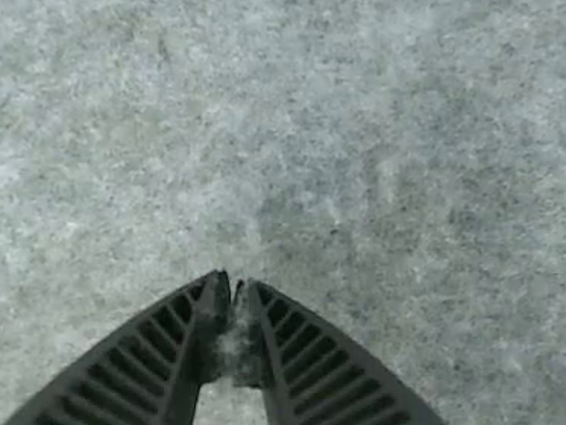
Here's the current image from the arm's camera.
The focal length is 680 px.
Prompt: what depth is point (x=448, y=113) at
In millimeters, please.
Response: 165 millimeters.

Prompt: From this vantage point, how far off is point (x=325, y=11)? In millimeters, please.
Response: 173 millimeters.

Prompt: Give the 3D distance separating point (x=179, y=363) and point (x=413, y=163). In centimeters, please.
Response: 8.1 centimeters.

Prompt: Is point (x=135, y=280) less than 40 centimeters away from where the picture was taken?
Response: Yes.

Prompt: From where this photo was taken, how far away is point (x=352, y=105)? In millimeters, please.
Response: 168 millimeters.

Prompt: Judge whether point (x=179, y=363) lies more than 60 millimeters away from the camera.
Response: Yes.

